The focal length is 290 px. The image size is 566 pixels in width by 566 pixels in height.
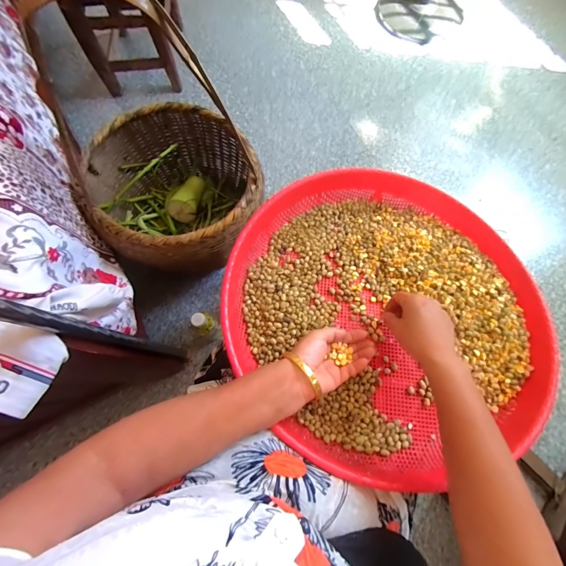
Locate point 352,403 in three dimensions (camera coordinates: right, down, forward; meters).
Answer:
(0.095, 0.165, 0.403)

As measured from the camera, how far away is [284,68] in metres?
1.148

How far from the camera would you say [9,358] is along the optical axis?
1.082 ft

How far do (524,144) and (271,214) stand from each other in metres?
1.119

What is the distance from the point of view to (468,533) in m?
0.246

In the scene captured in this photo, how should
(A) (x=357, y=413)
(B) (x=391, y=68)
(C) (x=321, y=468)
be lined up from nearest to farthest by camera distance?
(C) (x=321, y=468)
(A) (x=357, y=413)
(B) (x=391, y=68)

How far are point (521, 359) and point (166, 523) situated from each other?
0.483 meters

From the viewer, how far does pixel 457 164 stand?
40.11 inches

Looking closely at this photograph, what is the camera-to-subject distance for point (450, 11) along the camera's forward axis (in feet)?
3.962

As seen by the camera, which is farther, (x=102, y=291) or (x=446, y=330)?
(x=102, y=291)

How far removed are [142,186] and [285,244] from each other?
57.1 centimetres

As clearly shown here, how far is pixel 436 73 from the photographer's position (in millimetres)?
1150

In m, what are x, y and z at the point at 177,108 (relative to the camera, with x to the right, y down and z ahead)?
(-0.252, -0.415, 0.696)

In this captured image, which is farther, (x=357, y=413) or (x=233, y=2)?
(x=233, y=2)

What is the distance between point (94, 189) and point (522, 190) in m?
1.311

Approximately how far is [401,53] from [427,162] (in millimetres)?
530

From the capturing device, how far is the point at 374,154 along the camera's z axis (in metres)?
1.039

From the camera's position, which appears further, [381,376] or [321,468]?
[381,376]

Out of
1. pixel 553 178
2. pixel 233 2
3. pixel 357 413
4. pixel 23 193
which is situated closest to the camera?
pixel 357 413

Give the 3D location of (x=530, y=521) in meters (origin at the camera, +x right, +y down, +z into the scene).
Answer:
(0.193, 0.185, 0.227)

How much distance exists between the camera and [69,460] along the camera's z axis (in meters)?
0.260

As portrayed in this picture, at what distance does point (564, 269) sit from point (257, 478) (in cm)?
110.1

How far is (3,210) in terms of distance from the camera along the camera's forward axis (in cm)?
40.2
